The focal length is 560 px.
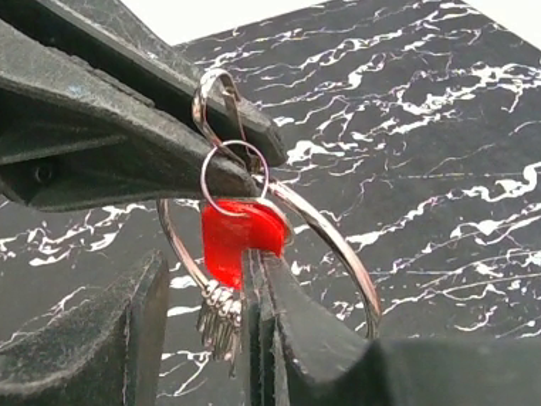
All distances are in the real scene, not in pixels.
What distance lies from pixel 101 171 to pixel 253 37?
603mm

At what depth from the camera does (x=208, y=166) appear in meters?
0.14

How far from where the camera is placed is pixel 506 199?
52.7 centimetres

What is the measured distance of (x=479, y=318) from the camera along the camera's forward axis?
0.44 metres

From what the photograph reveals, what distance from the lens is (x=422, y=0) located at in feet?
2.58

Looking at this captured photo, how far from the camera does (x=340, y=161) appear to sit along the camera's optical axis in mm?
564

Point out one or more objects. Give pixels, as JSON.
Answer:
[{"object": "keys", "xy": [222, 325]}]

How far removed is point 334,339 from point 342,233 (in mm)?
416

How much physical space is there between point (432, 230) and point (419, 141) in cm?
12.1

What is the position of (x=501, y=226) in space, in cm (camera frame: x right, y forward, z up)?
(20.4, 50.6, -2.0)

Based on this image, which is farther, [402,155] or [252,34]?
[252,34]

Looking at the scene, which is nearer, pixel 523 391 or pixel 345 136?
pixel 523 391

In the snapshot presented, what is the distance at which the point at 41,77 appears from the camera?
124mm

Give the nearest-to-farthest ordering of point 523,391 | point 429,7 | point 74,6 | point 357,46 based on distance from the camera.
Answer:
1. point 523,391
2. point 74,6
3. point 357,46
4. point 429,7

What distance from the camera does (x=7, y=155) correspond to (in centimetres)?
15.2

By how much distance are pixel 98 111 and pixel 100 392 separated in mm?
73

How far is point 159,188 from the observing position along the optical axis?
0.514 feet

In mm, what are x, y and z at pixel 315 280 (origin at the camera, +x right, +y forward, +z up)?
(37, 466, -64)
